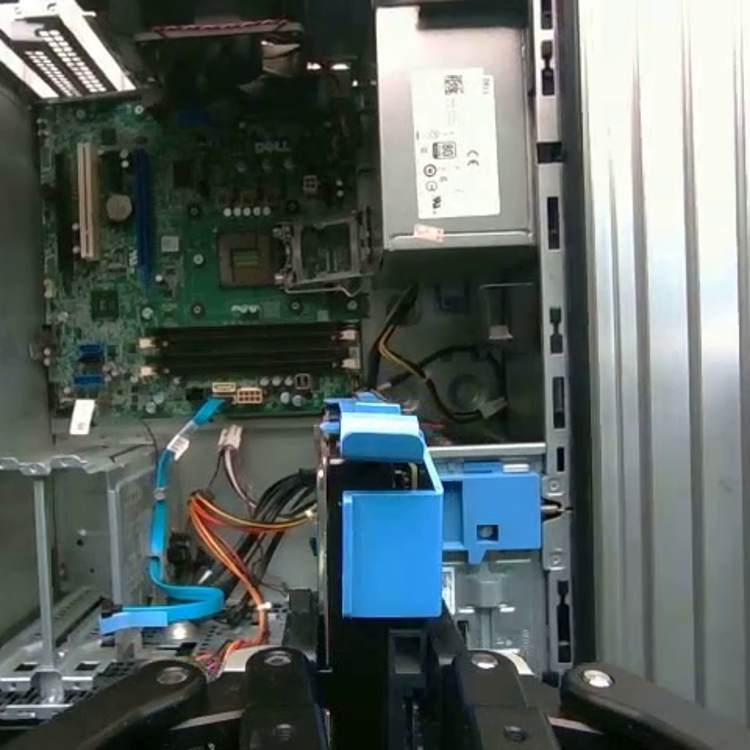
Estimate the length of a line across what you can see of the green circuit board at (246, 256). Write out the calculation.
Real size ≈ 23.5 cm
Endpoints: (46, 259), (354, 255)
Size in the image = √((354 - 46)² + (259 - 255)²) = 308 px
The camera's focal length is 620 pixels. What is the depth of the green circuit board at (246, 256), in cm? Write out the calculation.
Distance = focal length × real size / size in the image = 620 × 23.5 / 308 = 47.3 cm
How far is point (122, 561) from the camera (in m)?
0.353
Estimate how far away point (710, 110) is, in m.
0.473
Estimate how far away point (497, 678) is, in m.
0.105
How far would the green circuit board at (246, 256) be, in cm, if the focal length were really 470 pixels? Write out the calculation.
Distance = focal length × real size / size in the image = 470 × 23.5 / 308 = 35.9 cm
